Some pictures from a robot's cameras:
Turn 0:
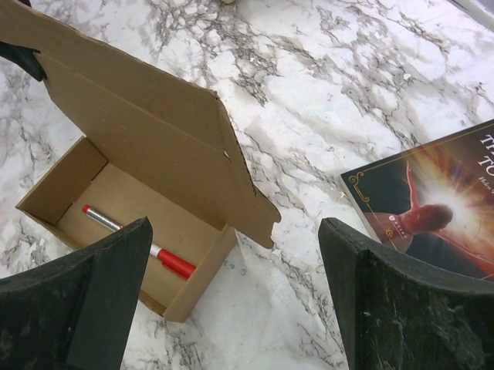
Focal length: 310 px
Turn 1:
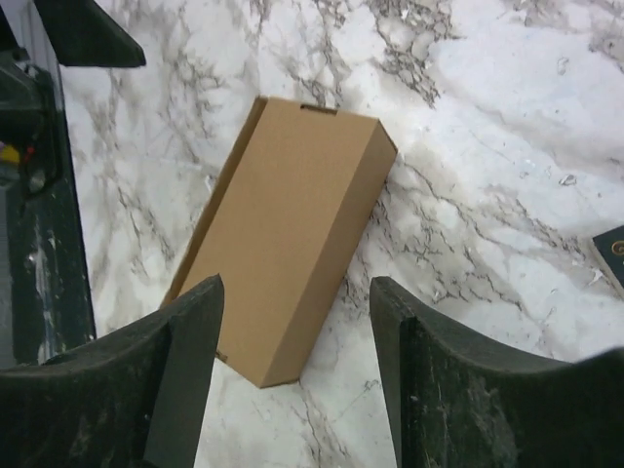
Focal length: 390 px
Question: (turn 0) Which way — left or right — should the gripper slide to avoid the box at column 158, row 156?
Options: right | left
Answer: right

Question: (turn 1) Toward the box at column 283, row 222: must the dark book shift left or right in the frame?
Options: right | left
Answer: left

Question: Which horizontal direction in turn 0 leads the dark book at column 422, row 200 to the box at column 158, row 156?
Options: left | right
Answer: left

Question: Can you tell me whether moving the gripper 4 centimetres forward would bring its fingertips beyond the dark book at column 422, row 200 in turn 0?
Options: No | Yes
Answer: No

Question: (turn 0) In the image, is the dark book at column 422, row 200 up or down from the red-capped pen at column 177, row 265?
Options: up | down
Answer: up

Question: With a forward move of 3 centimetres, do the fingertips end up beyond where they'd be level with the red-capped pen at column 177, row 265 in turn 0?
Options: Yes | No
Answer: No

